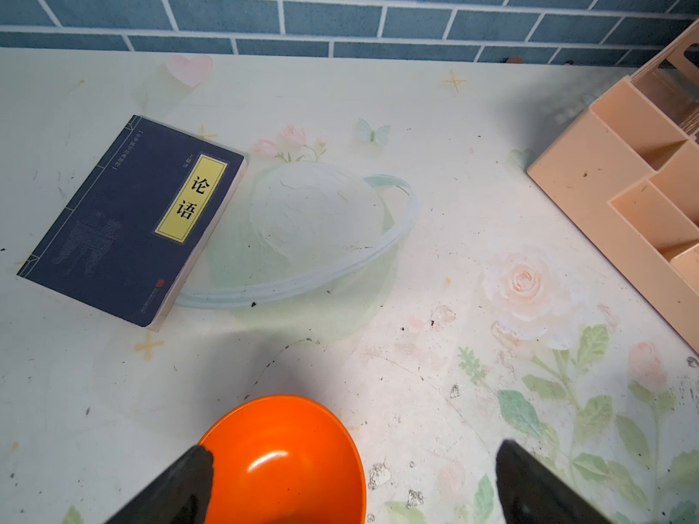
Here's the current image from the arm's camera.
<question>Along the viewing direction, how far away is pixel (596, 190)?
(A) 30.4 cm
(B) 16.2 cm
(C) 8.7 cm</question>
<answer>(A) 30.4 cm</answer>
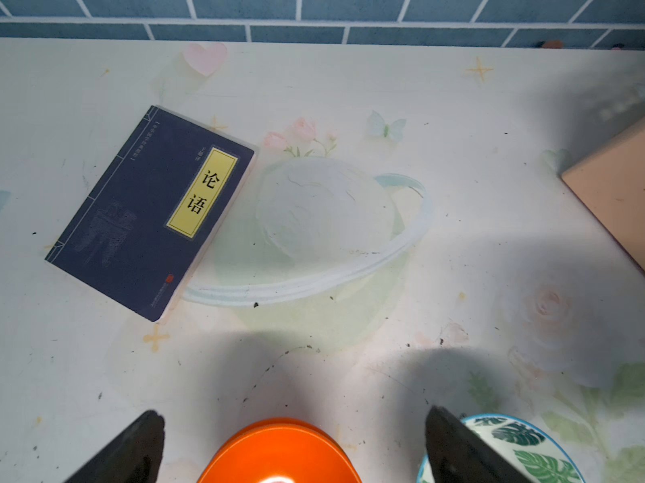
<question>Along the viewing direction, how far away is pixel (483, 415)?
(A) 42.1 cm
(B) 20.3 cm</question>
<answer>(B) 20.3 cm</answer>
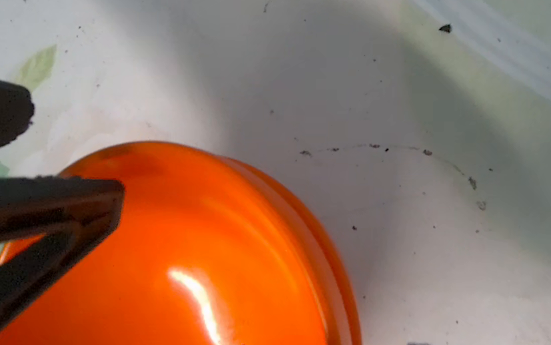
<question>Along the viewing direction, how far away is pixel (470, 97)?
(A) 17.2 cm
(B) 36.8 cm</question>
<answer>(A) 17.2 cm</answer>
